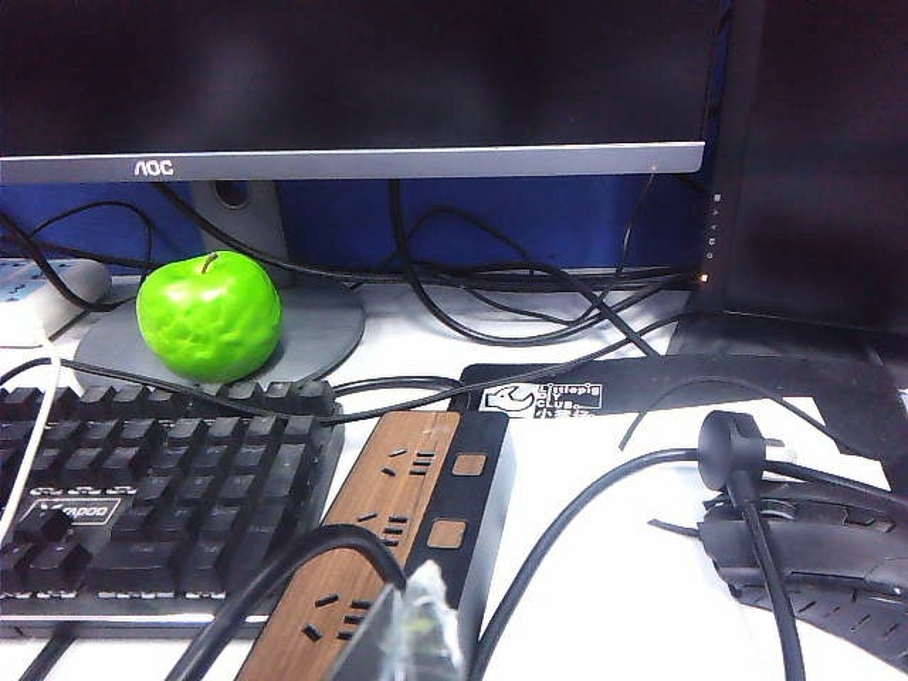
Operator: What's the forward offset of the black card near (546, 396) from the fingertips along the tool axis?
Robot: Approximately 25.5cm.
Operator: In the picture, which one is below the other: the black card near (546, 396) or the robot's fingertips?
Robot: The robot's fingertips.
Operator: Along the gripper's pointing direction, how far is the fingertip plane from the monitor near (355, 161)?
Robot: Approximately 29.7cm.
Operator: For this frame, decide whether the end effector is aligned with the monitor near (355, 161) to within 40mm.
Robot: Nope.
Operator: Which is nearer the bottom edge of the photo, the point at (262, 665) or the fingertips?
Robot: The point at (262, 665).
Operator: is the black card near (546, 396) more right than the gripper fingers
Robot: Yep.
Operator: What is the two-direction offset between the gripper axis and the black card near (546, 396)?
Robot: 5.5cm to the right, 15.4cm down.
